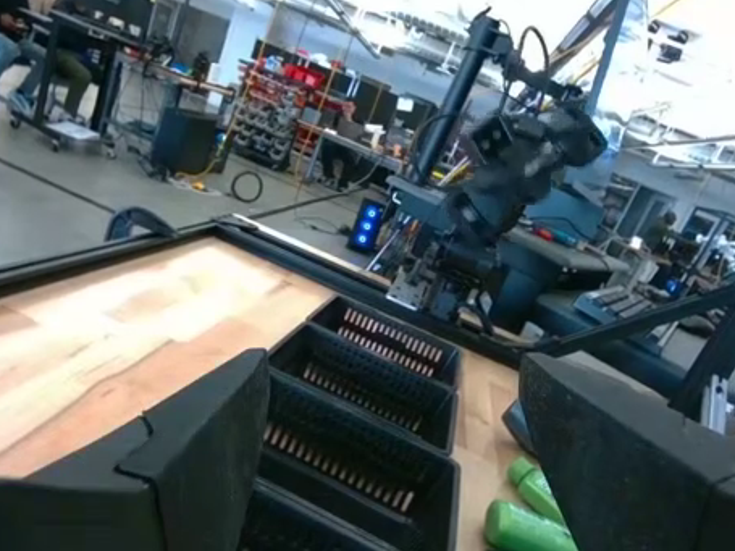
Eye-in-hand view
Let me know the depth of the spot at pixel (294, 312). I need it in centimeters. 62.5 centimeters
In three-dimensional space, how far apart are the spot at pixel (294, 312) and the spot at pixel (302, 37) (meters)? 4.383 meters
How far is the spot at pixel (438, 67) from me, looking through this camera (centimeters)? 440.1 centimeters
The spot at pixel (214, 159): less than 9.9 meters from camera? yes
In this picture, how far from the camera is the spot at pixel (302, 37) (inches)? 175.6 inches
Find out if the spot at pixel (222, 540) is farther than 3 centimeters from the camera yes
